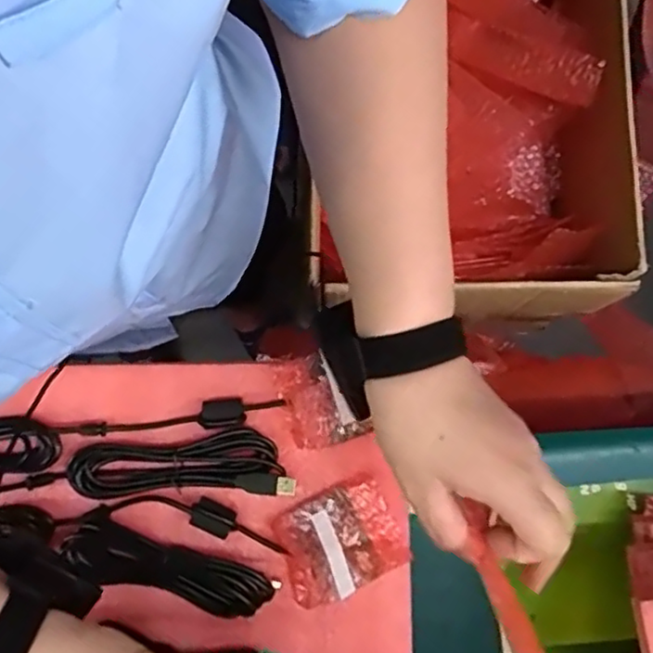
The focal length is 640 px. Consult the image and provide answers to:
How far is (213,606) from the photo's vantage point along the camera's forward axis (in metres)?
0.454

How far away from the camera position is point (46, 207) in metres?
0.202

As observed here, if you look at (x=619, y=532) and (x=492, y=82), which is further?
(x=492, y=82)

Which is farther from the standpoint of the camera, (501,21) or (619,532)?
(501,21)

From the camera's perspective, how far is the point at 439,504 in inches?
12.89

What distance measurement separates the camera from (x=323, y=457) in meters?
0.484

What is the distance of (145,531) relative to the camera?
472 mm

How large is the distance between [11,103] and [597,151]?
1.925 feet

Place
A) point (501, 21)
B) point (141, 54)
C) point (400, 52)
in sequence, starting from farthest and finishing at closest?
point (501, 21)
point (400, 52)
point (141, 54)

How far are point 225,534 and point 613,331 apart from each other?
690mm

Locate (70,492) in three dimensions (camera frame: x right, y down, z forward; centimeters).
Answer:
(-19.1, 12.4, 47.9)

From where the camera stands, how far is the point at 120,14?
0.178 m

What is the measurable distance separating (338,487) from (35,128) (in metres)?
0.355

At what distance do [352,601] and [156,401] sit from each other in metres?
0.212

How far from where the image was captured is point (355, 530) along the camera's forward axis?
46.9 cm

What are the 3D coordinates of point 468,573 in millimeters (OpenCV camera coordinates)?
(122, 212, 551)

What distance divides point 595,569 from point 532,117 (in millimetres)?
457

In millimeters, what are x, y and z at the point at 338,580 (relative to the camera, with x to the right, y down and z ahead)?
(8, 182, 460)

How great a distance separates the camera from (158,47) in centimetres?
19.4

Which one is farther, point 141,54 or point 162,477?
point 162,477

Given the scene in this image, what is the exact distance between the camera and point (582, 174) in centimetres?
66.1

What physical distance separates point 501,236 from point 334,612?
0.401 metres

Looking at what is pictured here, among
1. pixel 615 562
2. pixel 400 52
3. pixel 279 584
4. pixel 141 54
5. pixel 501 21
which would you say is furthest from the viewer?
pixel 501 21
